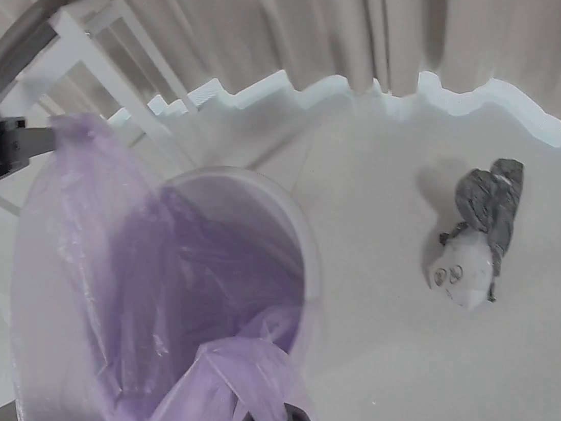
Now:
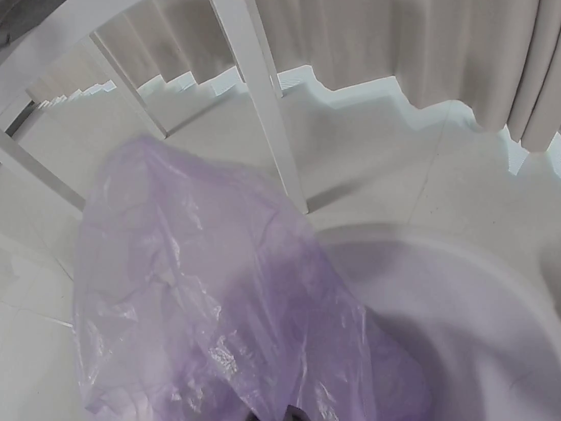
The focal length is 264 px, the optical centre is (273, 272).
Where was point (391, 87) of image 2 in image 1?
[282, 79]
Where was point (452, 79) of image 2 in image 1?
[323, 59]
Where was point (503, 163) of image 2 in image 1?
[382, 114]
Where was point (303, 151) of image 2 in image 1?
[215, 150]
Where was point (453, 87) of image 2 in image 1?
[327, 65]
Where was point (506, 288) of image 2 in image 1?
[248, 181]
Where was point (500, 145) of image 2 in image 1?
[376, 100]
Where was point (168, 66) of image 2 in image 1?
[107, 104]
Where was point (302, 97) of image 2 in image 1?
[215, 107]
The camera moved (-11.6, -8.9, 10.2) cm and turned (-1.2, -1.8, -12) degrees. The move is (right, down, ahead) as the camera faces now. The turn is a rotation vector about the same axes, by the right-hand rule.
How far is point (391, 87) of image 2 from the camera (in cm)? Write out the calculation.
Match in image 1: (282, 79)
Lens distortion: too large to triangulate
Depth ≈ 51.2 cm
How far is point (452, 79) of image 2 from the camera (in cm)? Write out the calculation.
Match in image 1: (323, 59)
Lens distortion: too large to triangulate
Depth ≈ 37.8 cm
